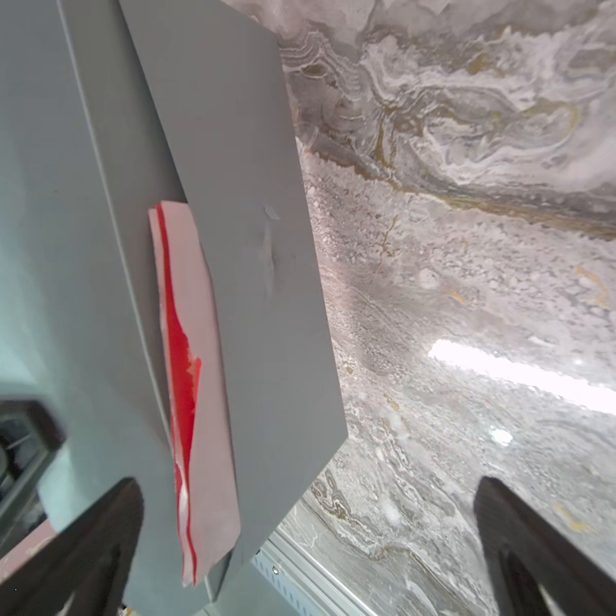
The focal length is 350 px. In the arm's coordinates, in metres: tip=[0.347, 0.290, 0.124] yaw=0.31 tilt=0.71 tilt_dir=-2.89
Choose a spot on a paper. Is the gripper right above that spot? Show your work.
Paper: at (210, 463)
Spot straight below the gripper: (455, 335)
Error right in the picture ≈ -0.038 m
Error up in the picture ≈ -0.009 m
Picture right, in the arm's axes = (cos(yaw), sin(yaw)) = (cos(0.31), sin(0.31)) = (0.952, 0.305)
Picture up, in the arm's axes = (-sin(yaw), cos(yaw)) = (-0.305, 0.952)
Move = error right × picture right + error up × picture up = -0.038 × (0.952, 0.305) + (-0.009) × (-0.305, 0.952) = (-0.033, -0.020) m
Goal = tip + move = (0.347, 0.290) + (-0.033, -0.020) = (0.314, 0.270) m
Length of the move = √((-0.033)² + (-0.020)²) = 0.039 m
Lined up (within 0.02 m)? 0.039 ≥ 0.02, so no
